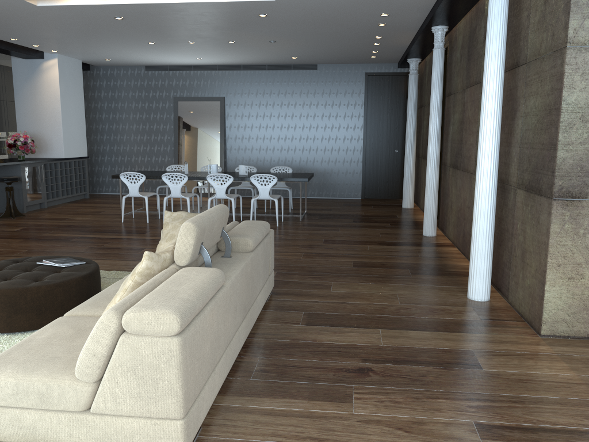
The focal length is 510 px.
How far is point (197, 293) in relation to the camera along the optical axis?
239cm

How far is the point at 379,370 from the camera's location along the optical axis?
10.3 ft

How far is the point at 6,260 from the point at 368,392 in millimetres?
3277

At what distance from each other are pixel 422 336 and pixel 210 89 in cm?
934

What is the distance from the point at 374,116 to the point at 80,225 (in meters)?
6.65

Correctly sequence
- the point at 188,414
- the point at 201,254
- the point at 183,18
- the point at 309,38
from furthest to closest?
the point at 309,38 > the point at 183,18 > the point at 201,254 > the point at 188,414

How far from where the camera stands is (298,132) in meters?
11.6

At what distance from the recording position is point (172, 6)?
6.36 metres

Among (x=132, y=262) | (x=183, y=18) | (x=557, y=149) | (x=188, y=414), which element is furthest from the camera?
(x=183, y=18)

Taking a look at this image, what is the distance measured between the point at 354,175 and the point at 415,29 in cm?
444

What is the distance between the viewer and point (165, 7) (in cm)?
642

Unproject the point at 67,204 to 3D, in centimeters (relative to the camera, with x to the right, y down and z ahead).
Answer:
(-466, -34, 1046)

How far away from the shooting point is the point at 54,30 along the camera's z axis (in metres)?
7.89

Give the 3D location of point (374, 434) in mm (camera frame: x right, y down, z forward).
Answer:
(384, 1029, 2457)

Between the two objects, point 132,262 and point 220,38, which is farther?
point 220,38

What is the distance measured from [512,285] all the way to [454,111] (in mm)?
3352

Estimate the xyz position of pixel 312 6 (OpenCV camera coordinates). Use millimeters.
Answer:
(224, -2652, 6314)

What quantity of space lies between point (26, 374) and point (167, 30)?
666 cm

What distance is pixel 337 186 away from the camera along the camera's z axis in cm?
1174

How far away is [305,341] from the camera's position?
3567 mm

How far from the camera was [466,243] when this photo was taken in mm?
6046

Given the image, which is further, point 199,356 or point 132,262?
point 132,262

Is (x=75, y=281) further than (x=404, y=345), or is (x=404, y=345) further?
(x=75, y=281)
